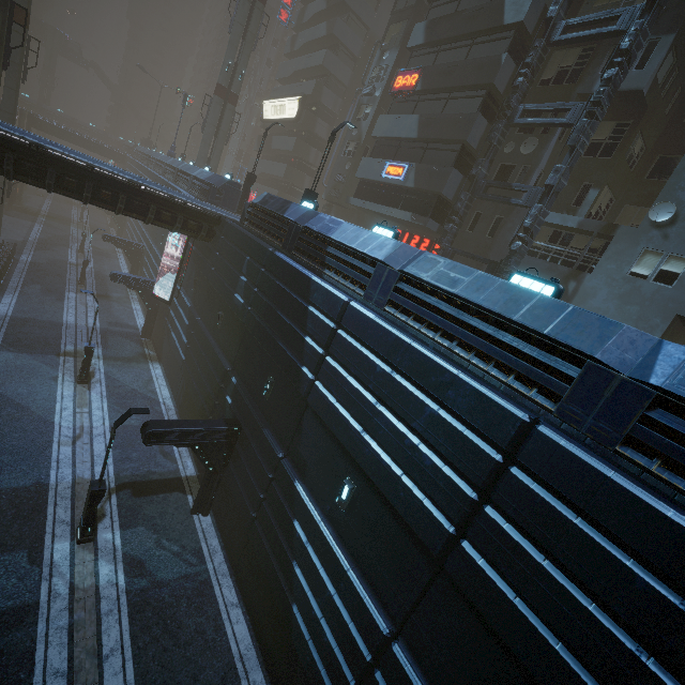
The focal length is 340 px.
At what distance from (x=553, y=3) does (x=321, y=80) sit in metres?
27.9

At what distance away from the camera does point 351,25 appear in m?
36.9

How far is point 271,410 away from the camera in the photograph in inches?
520

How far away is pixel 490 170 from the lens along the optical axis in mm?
21312

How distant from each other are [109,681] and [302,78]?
174 feet

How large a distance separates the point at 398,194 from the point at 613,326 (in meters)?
19.5

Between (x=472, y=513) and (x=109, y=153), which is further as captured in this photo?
(x=109, y=153)

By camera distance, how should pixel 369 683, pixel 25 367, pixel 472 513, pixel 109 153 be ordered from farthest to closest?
pixel 109 153 → pixel 25 367 → pixel 369 683 → pixel 472 513

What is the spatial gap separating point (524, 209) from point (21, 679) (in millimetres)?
26996

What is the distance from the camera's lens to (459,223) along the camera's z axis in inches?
812

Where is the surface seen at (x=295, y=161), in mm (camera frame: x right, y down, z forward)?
(-5544, -21601, 40781)

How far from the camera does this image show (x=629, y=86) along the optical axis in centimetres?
1645

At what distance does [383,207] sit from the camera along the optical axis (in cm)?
2367

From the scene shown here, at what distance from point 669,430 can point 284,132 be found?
49414mm

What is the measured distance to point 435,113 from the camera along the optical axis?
21.4 meters

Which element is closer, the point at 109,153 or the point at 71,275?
the point at 71,275

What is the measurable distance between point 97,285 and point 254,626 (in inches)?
1349

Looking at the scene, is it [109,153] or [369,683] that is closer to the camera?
[369,683]

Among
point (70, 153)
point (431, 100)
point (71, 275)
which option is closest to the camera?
point (70, 153)

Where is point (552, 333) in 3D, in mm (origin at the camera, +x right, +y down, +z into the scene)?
(4068, -176, 6625)

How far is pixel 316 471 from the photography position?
10.7m

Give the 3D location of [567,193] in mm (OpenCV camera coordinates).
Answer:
(12653, -8385, 19234)

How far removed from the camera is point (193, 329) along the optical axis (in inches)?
819
